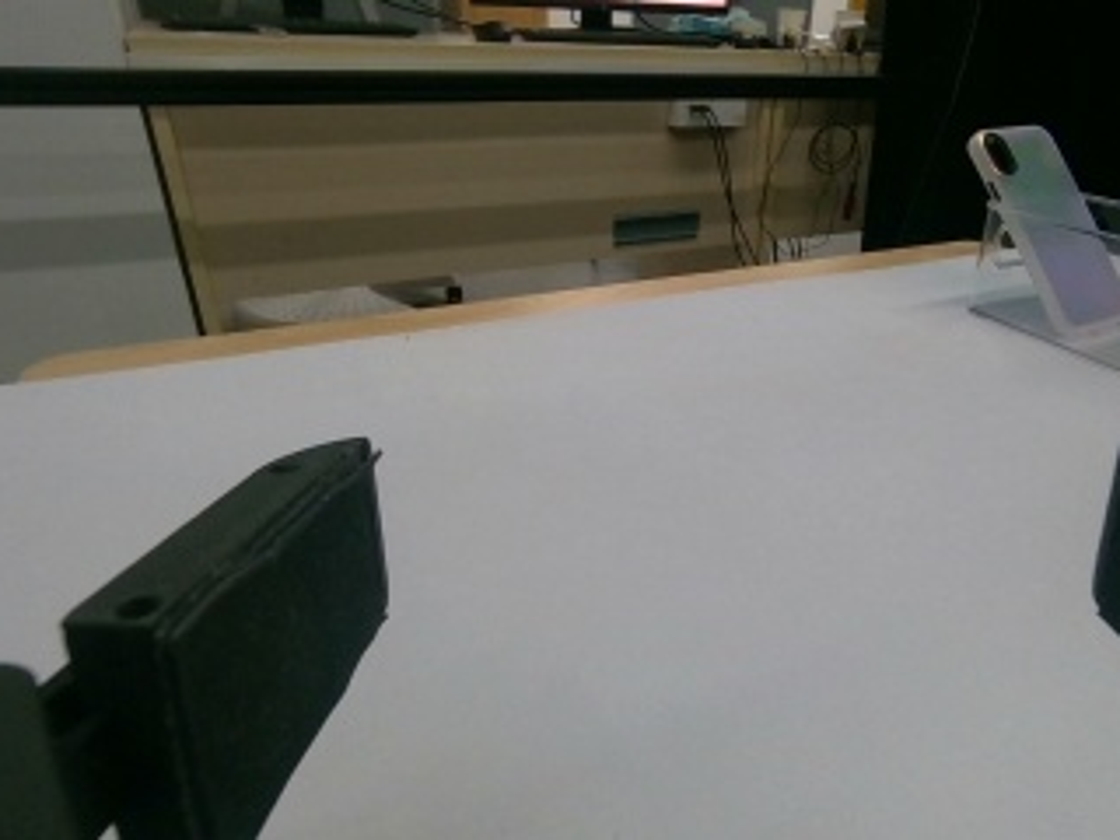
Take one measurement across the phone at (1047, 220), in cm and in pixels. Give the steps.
Real span ≈ 14.9 cm
Edge pixels: (1002, 128), (1102, 333)
Apparent span = √((1102 - 1002)² + (333 - 128)²) = 228 px
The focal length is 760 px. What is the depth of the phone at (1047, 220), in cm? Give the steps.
Distance = focal length × real span / apparent span = 760 × 14.9 / 228 = 49.7 cm
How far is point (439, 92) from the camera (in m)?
1.051
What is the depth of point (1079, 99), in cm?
116.6
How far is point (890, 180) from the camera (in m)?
1.555
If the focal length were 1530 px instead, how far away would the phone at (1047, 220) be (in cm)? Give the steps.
Distance = focal length × real span / apparent span = 1530 × 14.9 / 228 = 100.0 cm
